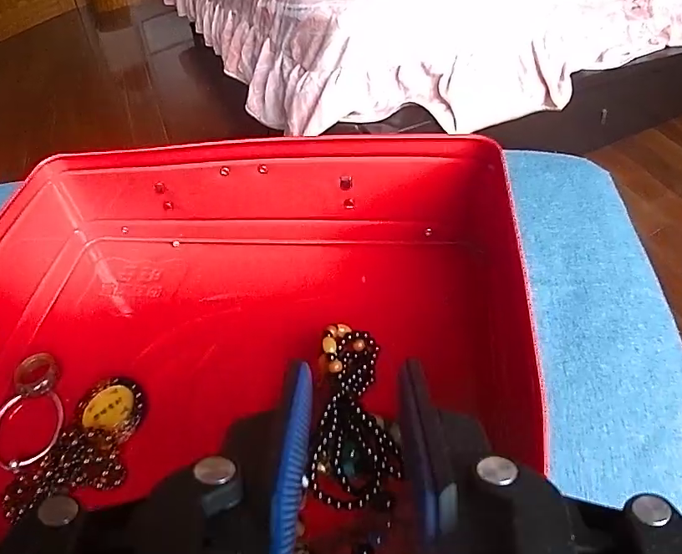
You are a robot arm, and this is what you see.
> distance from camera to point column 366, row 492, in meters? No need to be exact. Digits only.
0.17
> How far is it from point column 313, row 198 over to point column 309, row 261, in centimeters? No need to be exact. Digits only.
3
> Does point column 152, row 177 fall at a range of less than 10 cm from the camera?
No.
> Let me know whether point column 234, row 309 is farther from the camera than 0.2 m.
Yes.
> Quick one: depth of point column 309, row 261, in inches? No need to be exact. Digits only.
10
